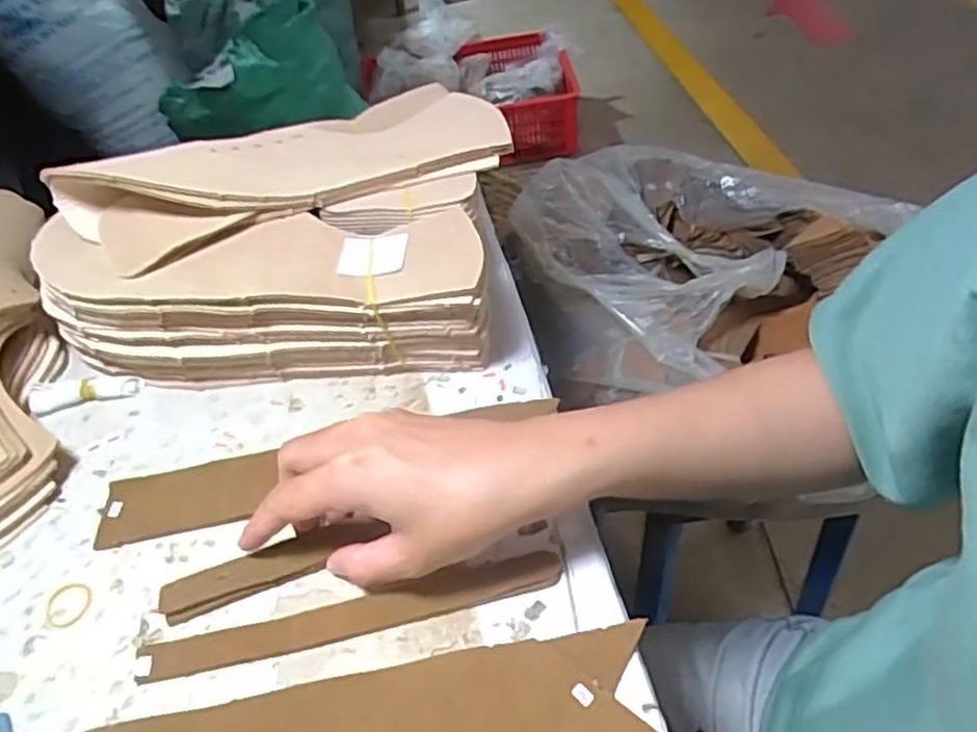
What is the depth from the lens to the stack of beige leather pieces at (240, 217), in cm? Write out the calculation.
Edges: (29, 256), (477, 229)
Real span across the line of sight: about 27.8 cm
Apparent span = sqrt((477 - 29)^2 + (256 - 229)^2) = 449 px
Focal length: about 740 px
Distance = focal length * real span / apparent span = 740 * 27.8 / 449 = 45.8 cm
